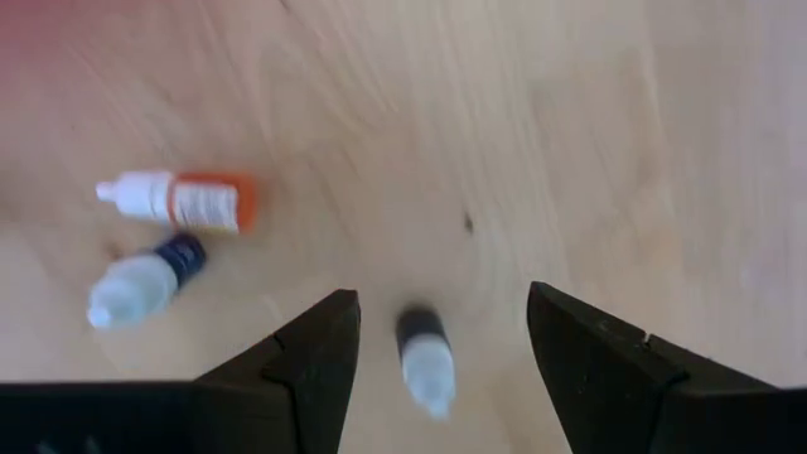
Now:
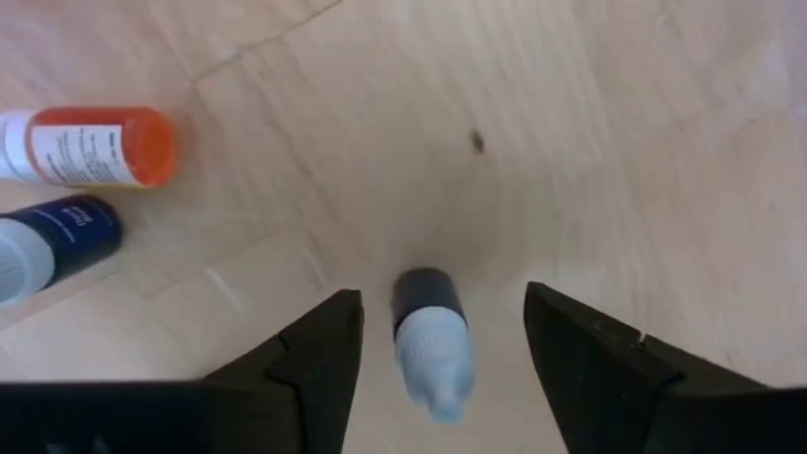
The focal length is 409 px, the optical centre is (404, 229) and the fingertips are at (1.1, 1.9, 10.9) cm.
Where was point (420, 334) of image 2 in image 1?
[418, 356]
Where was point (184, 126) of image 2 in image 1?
[263, 192]
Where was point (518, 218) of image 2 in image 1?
[490, 278]
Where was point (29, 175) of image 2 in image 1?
[163, 219]
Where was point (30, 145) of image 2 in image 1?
[170, 198]
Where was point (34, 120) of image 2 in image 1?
[174, 180]
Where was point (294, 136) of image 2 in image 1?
[340, 206]
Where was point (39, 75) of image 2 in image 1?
[167, 146]
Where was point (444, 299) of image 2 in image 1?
[434, 329]
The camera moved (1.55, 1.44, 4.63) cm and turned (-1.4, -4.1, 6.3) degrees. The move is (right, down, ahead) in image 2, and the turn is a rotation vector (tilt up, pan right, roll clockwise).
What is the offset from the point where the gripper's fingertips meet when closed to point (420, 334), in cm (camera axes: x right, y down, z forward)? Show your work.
Same point in image 1: (418, 356)
Lens distortion: small
With the camera's turn undone = (418, 356) rotated by (1.4, 4.1, -6.3) degrees = (460, 342)
Disparity in x = 460 - 420 = 40 px
Pixels from centre = 460 - 404 = 56 px
Depth = (focal length × move right - pixels from centre × move ahead) / disparity = (409 × 1.55 - 56 × 4.63) / 40 = (633.95 - 259.28) / 40 = 374.67 / 40 = 9.4 cm
Right of the camera = (x - centre x) × depth / focal length = (420 - 404) × 9.4 / 409 = 0.4 cm
Down from the camera = (y - centre y) × depth / focal length = (334 - 229) × 9.4 / 409 = 2.4 cm
From the fingertips = (right, down, depth) - fingertips = (0.4, 2.4, 9.4) - (1.1, 1.9, 10.9) = (-0.7, 0.5, -1.5) cm
Is that point where the fingertips would close? yes
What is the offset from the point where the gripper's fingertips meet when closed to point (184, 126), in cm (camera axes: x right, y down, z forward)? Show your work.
Same point in image 1: (263, 192)
Lens distortion: small
With the camera's turn undone = (263, 192) rotated by (1.4, 4.1, -6.3) degrees = (291, 197)
Disparity in x = 291 - 184 = 107 px
Pixels from centre = 291 - 404 = -113 px
Depth = (focal length × move right - pixels from centre × move ahead) / disparity = (409 × 1.55 - (-113) × 4.63) / 107 = (633.95 - (-523.19)) / 107 = 1157.14 / 107 = 10.8 cm
Right of the camera = (x - centre x) × depth / focal length = (184 - 404) × 10.8 / 409 = -5.8 cm
Down from the camera = (y - centre y) × depth / focal length = (126 - 229) × 10.8 / 409 = -2.7 cm
From the fingertips = (right, down, depth) - fingertips = (-5.8, -2.7, 10.8) - (1.1, 1.9, 10.9) = (-6.9, -4.6, -0.1) cm
Is that point where the fingertips would close? no
